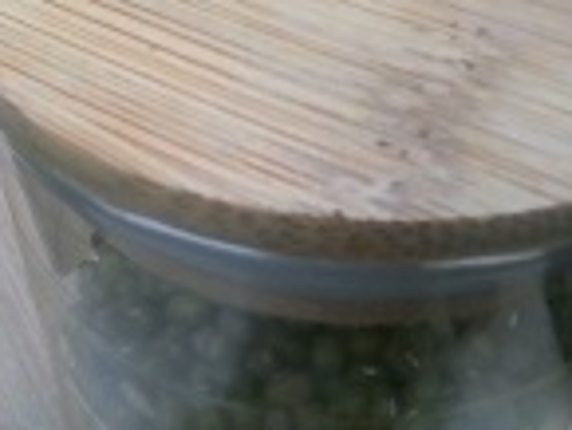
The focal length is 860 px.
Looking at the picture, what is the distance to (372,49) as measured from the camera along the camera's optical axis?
8.8 centimetres

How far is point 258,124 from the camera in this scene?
3.17 inches

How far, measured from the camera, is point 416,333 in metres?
0.085

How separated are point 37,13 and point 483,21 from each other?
48mm

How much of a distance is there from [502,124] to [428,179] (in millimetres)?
10

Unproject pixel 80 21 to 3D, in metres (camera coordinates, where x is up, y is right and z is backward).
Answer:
(0.021, -0.022, -0.090)

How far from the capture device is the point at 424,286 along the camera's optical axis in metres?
0.079

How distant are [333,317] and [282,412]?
18mm

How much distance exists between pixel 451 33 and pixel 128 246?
4.0cm

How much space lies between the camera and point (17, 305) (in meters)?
0.191

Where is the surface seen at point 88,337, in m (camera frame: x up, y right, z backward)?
(-0.015, -0.024, -0.103)

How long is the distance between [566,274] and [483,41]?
2.5 cm

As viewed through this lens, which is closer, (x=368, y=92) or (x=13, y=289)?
(x=368, y=92)

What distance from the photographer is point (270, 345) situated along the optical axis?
8.8cm

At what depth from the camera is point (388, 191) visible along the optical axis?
2.97 inches

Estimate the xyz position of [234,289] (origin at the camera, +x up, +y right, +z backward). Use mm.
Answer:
(-7, -5, -82)

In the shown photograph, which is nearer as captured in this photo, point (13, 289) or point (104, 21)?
point (104, 21)

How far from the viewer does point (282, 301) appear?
8.2 centimetres

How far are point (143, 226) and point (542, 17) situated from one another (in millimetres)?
47

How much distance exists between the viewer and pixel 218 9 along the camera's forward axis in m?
0.092

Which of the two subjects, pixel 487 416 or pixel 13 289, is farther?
pixel 13 289
